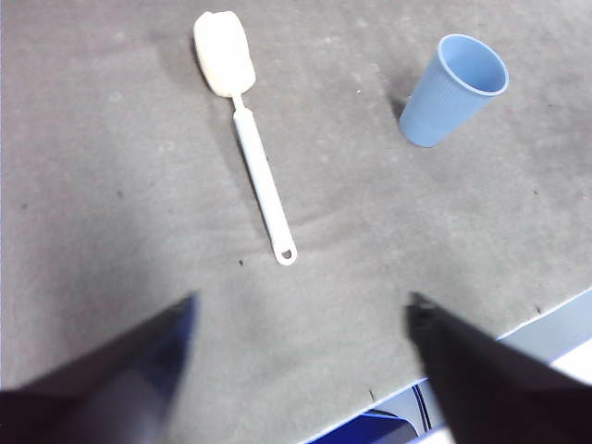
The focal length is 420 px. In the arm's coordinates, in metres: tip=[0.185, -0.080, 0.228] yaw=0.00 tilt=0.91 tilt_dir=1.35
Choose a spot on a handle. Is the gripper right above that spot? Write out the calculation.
Handle: pixel (282, 242)
Where the gripper would land: (226, 401)
Error right in the image ≈ 0.037 m
Error up in the image ≈ 0.133 m
Image right, in the arm's axes = (cos(yaw), sin(yaw)) = (cos(0.00), sin(0.00)) = (1.000, 0.000)
Image up, in the arm's axes = (-sin(yaw), cos(yaw)) = (0.000, 1.000)
Move = error right · image right + error up · image up = 0.037 · (1.000, 0.000) + 0.133 · (0.000, 1.000) = (0.037, 0.133) m
Target = tip + move = (0.185, -0.080) + (0.037, 0.133) = (0.222, 0.053) m
Distance to move = √(0.037² + 0.133²) = 0.138 m
Lined up (within 0.02 m)? 0.138 ≥ 0.02, so no
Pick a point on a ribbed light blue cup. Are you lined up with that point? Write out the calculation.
Ribbed light blue cup: pixel (432, 104)
Where the gripper would land: (226, 401)
Error right in the image ≈ 0.182 m
Error up in the image ≈ 0.285 m
Image right, in the arm's axes = (cos(yaw), sin(yaw)) = (cos(0.00), sin(0.00)) = (1.000, 0.000)
Image up, in the arm's axes = (-sin(yaw), cos(yaw)) = (0.000, 1.000)
Move = error right · image right + error up · image up = 0.182 · (1.000, 0.000) + 0.285 · (0.000, 1.000) = (0.182, 0.285) m
Target = tip + move = (0.185, -0.080) + (0.182, 0.285) = (0.367, 0.205) m
Distance to move = √(0.182² + 0.285²) = 0.338 m
Lined up (within 0.02 m)? 0.338 ≥ 0.02, so no
